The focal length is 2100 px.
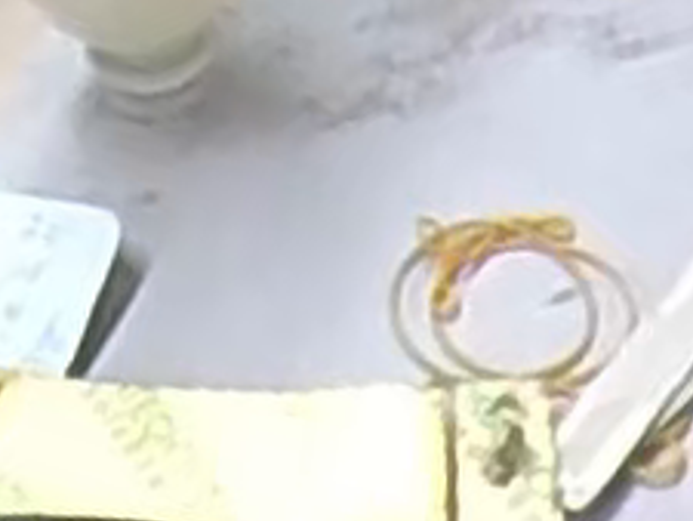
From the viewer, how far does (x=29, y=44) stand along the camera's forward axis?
21.79 inches

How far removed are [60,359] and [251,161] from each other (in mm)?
77

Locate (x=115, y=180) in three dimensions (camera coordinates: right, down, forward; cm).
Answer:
(-5.7, -2.0, 53.1)

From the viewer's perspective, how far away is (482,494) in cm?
44.8

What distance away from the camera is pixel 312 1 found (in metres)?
0.569

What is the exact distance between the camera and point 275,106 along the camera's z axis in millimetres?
543

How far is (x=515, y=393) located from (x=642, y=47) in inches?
5.02

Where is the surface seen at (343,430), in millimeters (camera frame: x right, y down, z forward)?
(-1, 37, 458)

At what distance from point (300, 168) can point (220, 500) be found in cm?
10.8

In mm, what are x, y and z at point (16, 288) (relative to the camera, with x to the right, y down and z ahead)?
(-76, 6, 498)

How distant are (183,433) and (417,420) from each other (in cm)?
5.1

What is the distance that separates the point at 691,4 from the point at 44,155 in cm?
17.3

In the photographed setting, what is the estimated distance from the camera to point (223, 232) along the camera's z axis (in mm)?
522

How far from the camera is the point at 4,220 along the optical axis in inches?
20.16

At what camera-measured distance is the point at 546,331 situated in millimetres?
492

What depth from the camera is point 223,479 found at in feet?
1.495

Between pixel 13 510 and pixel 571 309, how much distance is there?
0.135 metres

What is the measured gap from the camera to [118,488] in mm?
461
